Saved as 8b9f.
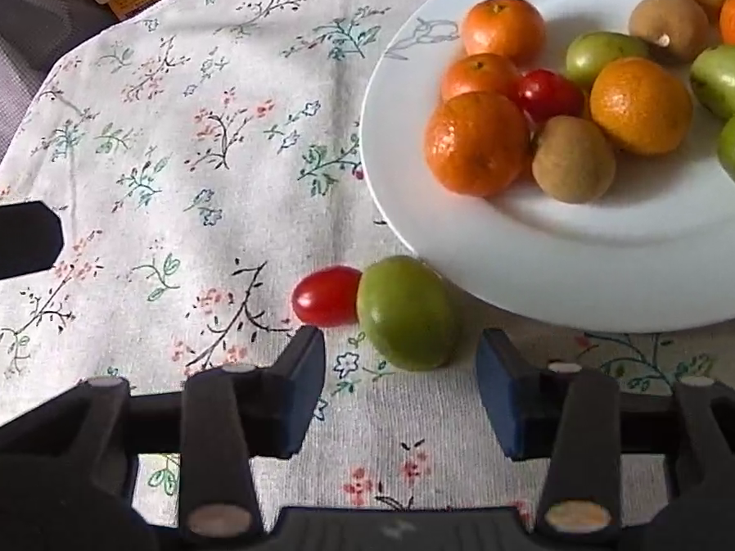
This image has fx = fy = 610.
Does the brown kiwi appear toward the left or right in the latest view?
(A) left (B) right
(B)
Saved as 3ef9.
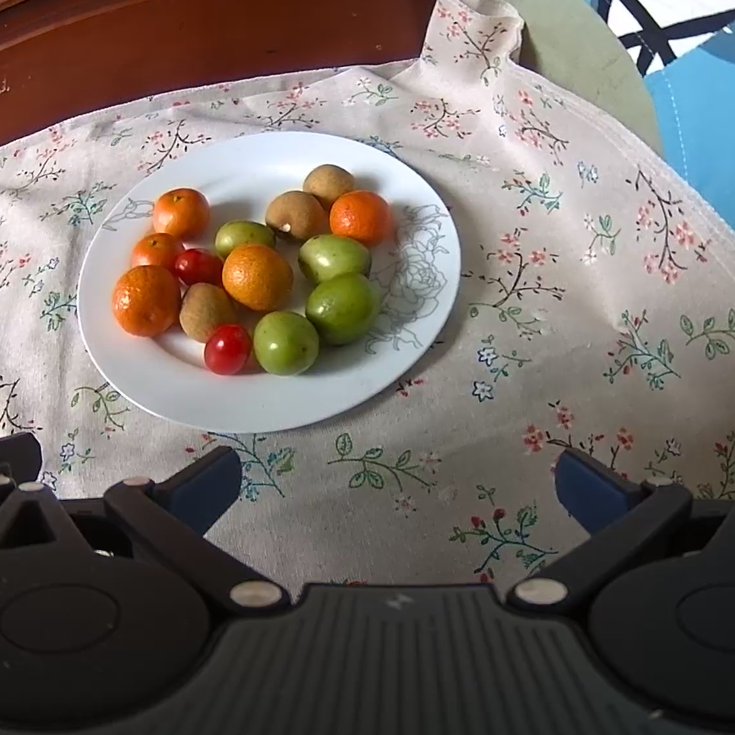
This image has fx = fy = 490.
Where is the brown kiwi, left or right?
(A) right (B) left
(B)
